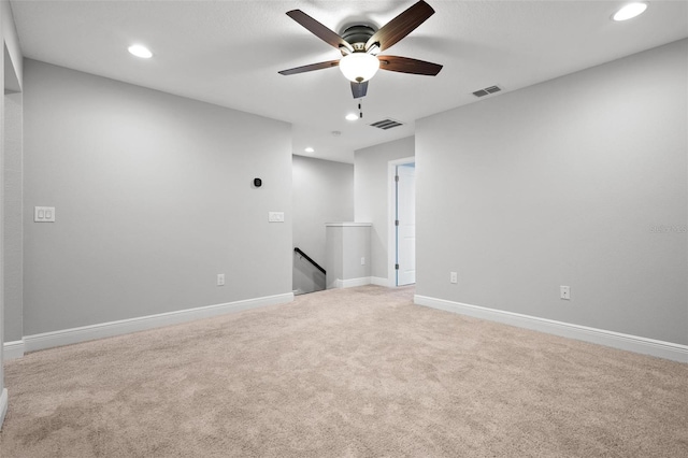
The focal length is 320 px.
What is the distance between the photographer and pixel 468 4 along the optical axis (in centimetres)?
205

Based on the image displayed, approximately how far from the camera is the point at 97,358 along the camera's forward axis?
99.4 inches

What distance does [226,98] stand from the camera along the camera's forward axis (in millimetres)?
3586

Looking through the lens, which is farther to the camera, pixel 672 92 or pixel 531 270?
pixel 531 270

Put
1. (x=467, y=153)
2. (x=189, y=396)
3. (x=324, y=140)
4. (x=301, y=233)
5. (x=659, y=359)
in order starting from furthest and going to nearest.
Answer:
(x=301, y=233), (x=324, y=140), (x=467, y=153), (x=659, y=359), (x=189, y=396)

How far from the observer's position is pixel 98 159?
3014 millimetres

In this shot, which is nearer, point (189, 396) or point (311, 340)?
point (189, 396)

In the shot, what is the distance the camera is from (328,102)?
3666mm

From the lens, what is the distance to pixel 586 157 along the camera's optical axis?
2.90 metres

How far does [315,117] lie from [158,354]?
3.17 m

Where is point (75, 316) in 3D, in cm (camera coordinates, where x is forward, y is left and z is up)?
(289, 245, -80)

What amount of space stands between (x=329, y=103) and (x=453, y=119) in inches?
60.5

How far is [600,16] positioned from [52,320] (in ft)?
16.1

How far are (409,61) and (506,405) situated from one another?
2.32 m

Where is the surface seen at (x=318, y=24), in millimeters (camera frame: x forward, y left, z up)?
(1905, 152, 1232)

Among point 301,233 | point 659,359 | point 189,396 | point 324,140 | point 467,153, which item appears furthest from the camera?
point 301,233

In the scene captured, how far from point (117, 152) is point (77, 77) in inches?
27.7

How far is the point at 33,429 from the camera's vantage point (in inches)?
64.0

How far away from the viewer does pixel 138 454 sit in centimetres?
145

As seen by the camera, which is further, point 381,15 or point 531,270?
point 531,270

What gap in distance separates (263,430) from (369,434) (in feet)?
1.75

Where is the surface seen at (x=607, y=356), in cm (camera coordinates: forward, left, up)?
(253, -211, -102)

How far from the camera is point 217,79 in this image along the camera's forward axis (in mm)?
3107
